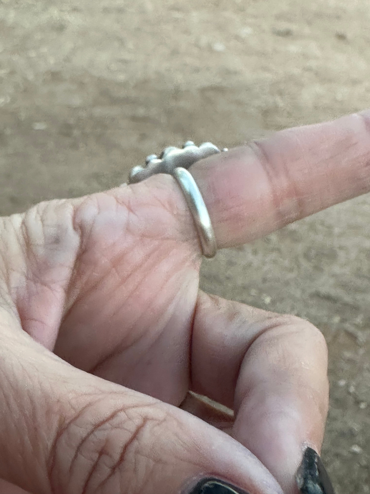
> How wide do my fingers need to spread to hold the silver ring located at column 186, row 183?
About 22 mm
